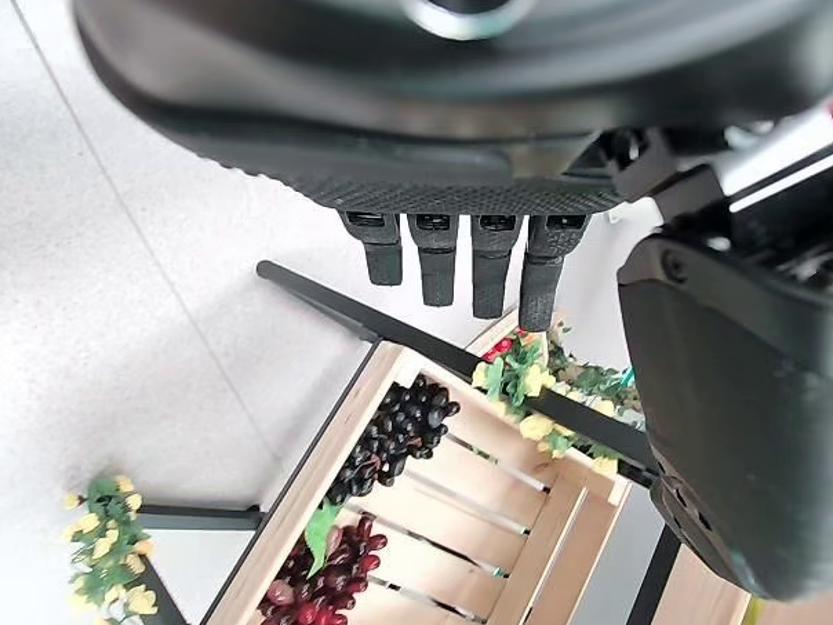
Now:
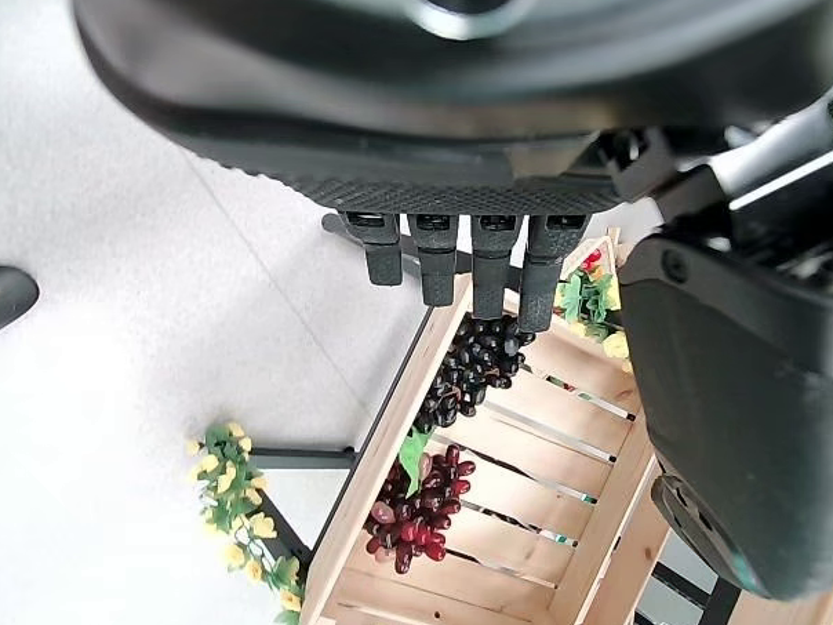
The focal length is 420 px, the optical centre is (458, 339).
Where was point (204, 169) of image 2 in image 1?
[136, 205]
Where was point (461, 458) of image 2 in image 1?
[373, 531]
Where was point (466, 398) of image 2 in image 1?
[385, 467]
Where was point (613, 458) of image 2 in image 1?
[527, 531]
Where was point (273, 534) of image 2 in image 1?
[153, 610]
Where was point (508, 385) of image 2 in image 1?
[429, 456]
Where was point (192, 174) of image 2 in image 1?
[120, 209]
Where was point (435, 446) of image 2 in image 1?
[347, 516]
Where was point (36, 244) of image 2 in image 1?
out of view
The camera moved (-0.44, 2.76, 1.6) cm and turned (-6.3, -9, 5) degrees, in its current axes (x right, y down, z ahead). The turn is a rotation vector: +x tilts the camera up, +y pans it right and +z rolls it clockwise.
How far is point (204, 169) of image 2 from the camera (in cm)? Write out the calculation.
In image 1: (136, 205)
Lens distortion: small
Corrected for the turn = (136, 205) rotated by (6.3, 9, -5) degrees = (210, 193)
Disparity in y = 193 - 169 = 24 px
Pixels from centre = 193 - 339 = -146 px
Depth = (focal length × move down - pixels from centre × move ahead) / disparity = (420 × 2.76 - (-146) × 1.6) / 24 = (1159.2 - (-233.6)) / 24 = 1392.8 / 24 = 58.0 cm
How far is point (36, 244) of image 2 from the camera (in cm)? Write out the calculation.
In image 1: out of view, so can't triangulate
Estimated depth ≈ 48.0 cm
